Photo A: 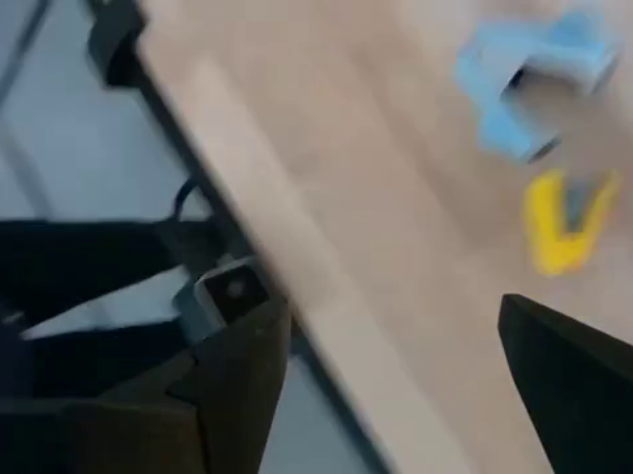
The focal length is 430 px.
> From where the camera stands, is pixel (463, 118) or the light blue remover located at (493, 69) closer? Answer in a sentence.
I'd say the light blue remover located at (493, 69).
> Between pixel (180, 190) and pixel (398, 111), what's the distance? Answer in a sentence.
They're about 15.0 cm apart.
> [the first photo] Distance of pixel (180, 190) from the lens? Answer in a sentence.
The depth is 27.6 cm.
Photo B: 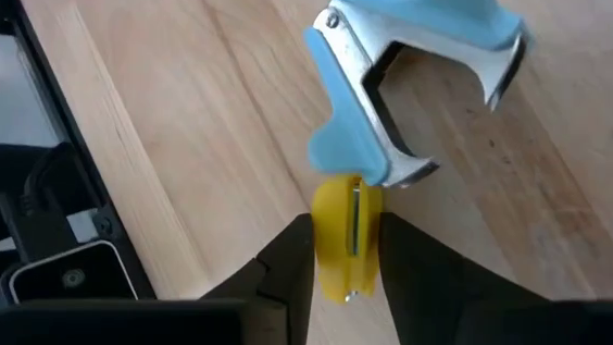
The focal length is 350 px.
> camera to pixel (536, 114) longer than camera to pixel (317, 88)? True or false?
false
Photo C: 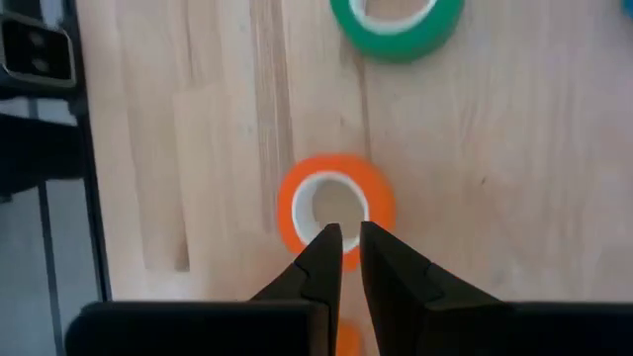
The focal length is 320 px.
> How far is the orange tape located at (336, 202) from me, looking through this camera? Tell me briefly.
Looks like 18.9 cm.
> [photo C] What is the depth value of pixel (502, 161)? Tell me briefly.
Roughly 15.8 cm.
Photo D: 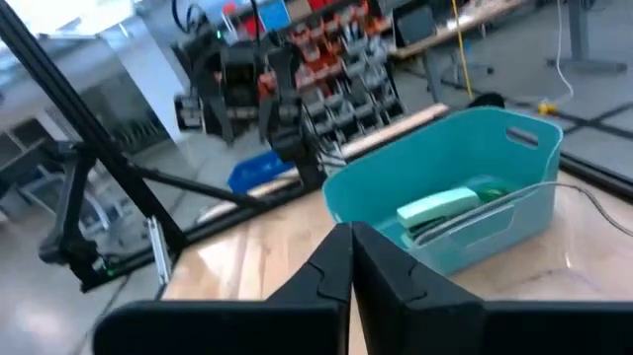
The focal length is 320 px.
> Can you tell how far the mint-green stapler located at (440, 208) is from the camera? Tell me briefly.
43.7 cm from the camera.
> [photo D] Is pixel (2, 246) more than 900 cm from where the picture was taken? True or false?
false
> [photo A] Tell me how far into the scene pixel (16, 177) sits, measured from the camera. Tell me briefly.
Approximately 196.8 cm.
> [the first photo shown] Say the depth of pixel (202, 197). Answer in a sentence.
I'd say 27.2 cm.
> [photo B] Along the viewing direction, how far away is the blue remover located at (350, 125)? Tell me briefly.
8.2 cm or so.
